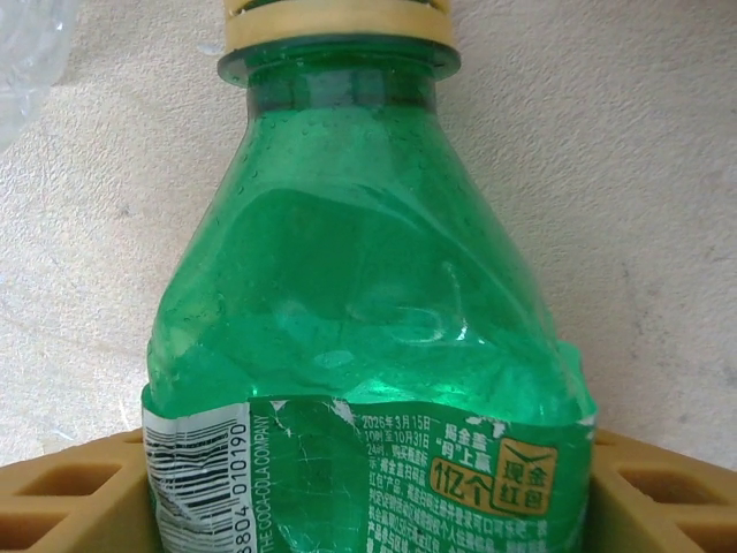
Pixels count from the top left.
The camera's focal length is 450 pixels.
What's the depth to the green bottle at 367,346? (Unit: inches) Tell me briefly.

The camera is 2.3 inches from the green bottle at 367,346.

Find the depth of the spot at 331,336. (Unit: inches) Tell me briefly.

Roughly 2.3 inches.

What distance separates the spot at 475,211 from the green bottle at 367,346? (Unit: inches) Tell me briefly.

1.0 inches or so.

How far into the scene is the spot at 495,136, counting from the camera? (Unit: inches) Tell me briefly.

Its depth is about 3.0 inches.

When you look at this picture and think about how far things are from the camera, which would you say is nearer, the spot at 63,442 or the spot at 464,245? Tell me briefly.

The spot at 464,245 sits closer.

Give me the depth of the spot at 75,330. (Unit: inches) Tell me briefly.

Its depth is about 4.2 inches.

